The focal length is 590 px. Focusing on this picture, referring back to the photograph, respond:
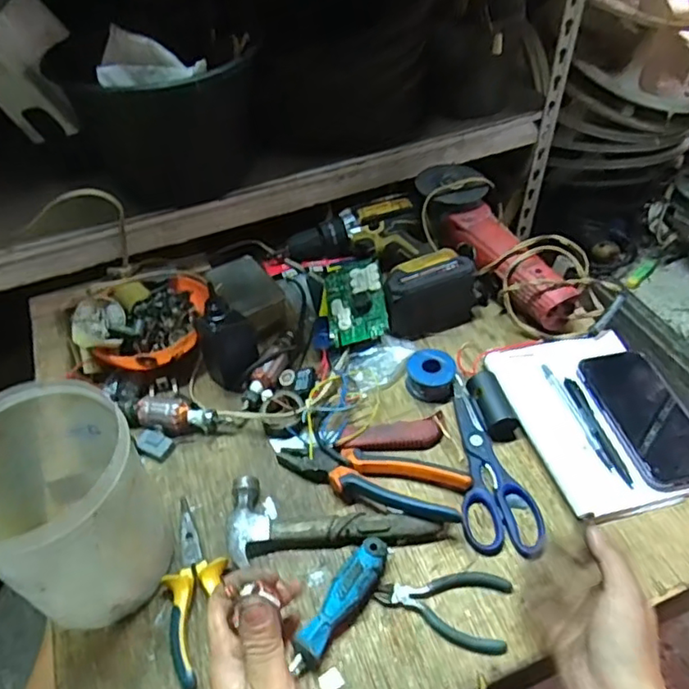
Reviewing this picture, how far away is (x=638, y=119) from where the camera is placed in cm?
93.3

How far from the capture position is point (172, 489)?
23.72 inches

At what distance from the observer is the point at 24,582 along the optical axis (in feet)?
1.446

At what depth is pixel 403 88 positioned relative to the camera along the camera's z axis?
0.847 meters

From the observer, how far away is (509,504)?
22.41 inches

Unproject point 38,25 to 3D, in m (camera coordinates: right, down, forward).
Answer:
(-0.365, -0.379, 0.708)

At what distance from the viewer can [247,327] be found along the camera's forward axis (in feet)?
2.200

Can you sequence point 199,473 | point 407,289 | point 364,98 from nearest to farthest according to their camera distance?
point 199,473
point 407,289
point 364,98

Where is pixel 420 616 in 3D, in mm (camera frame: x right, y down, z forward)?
(65, 232, 506)

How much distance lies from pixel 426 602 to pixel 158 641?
0.230 meters

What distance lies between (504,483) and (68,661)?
0.415 m

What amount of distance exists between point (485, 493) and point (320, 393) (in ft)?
0.668

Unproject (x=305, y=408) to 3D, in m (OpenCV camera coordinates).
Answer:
(-0.041, 0.068, 0.627)

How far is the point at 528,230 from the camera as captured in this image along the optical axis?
1066 millimetres

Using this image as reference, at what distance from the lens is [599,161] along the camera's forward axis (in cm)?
101.3

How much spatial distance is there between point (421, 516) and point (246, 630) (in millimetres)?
268

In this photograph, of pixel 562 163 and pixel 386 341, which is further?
pixel 562 163

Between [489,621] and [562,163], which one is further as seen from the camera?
[562,163]

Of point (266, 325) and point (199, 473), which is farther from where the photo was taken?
point (266, 325)

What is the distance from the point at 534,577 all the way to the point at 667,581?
115mm

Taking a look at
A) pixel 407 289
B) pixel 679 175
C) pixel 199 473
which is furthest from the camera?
pixel 679 175

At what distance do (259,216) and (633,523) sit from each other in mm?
586

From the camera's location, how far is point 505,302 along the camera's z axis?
2.351 feet
